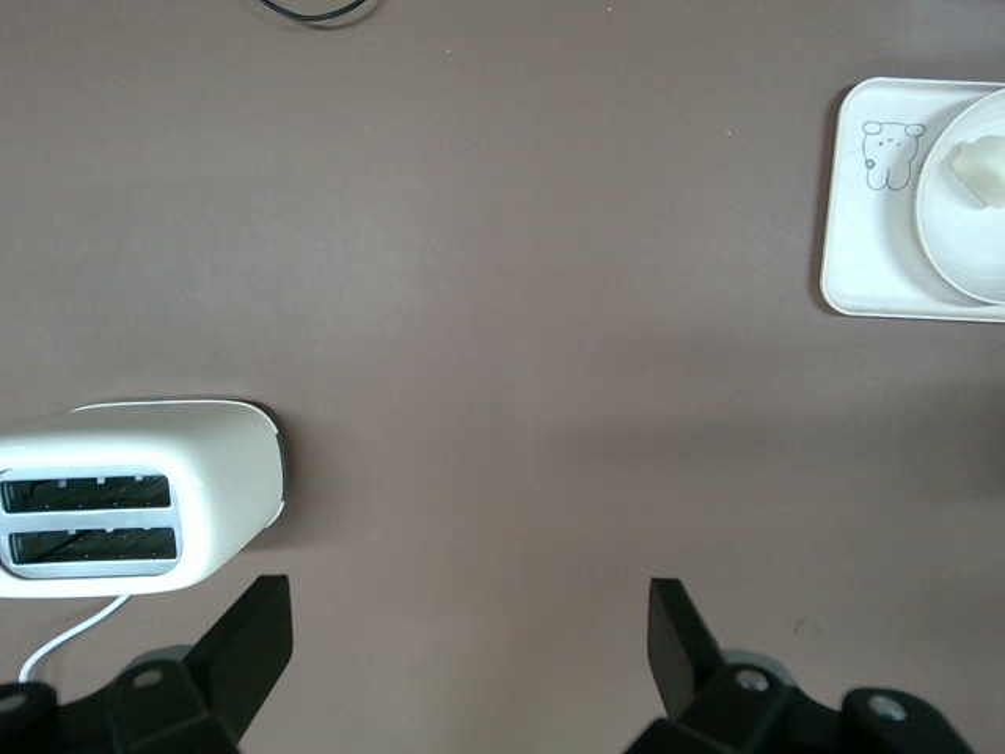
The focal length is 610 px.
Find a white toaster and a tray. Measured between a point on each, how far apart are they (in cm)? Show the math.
White toaster: pixel (142, 497), depth: about 48.9 cm
Tray: pixel (866, 237), depth: about 58.7 cm
Offset in the image plane: about 68.6 cm
Depth offset = 58.7 - 48.9 = 9.8 cm
Straight-line distance = sqrt(offset in the image plane^2 + depth offset^2) = sqrt(68.6^2 + 9.8^2) = 69.3 cm
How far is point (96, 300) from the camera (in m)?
0.596
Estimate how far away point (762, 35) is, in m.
0.566
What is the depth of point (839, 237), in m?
0.587
